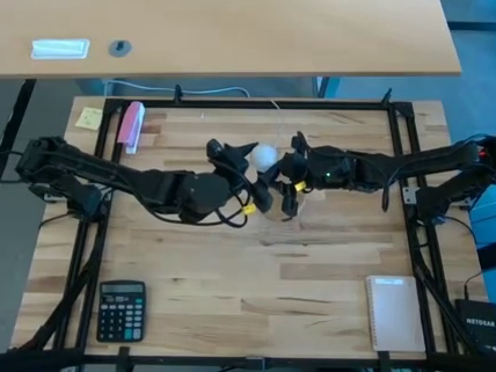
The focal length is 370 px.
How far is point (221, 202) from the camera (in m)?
0.71
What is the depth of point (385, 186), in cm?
77.2
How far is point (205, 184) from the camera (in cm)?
62.5
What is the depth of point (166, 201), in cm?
67.2
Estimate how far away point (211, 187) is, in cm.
62.6
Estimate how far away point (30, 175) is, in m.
0.66
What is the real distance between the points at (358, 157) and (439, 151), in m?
0.16
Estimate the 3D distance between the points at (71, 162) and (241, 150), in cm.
32.1
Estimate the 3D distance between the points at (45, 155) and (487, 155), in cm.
84.7
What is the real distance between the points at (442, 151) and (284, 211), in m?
0.34
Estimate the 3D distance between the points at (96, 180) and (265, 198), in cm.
31.1
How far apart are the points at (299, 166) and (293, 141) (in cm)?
8.9
